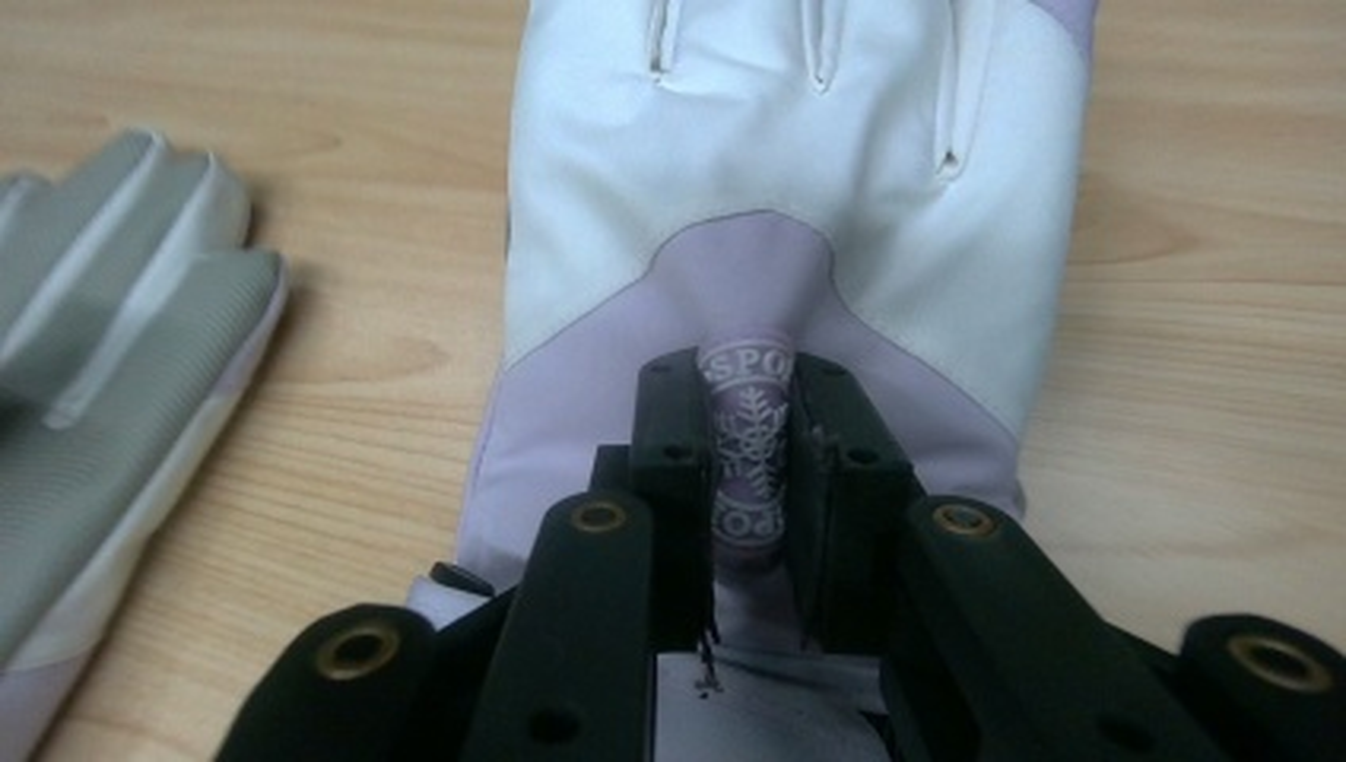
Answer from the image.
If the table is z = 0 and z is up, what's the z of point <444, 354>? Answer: It's 0.0 inches up.
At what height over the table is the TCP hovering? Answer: The drop is 1.5 inches.
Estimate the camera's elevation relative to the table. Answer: The camera is at 5.7 inches.
